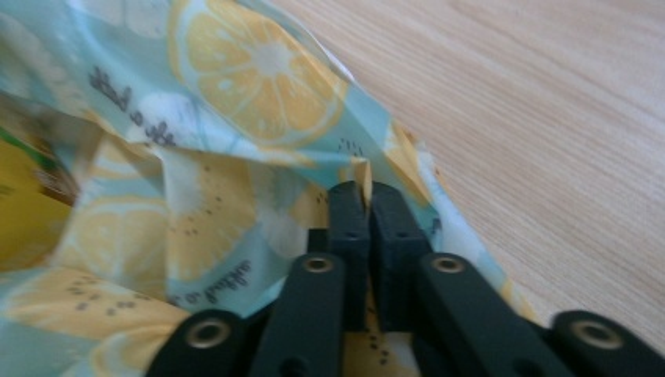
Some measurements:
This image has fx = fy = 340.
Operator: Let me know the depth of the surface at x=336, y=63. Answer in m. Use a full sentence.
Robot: The estimated depth of the surface at x=336, y=63 from the camera is 0.146 meters.
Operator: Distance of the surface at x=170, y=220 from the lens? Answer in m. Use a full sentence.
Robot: The camera is separated from the surface at x=170, y=220 by 0.097 meters.
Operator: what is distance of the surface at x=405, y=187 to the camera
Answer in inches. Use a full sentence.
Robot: In this image, the depth of the surface at x=405, y=187 is roughly 3.8 inches.
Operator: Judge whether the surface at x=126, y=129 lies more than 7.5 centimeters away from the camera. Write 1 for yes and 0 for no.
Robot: 1
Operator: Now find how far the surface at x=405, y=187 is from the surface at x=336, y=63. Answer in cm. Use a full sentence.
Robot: Taking depth into account, the surface at x=336, y=63 and the surface at x=405, y=187 are 7.5 centimeters apart.
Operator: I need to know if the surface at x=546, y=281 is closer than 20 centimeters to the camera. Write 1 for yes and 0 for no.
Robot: 1
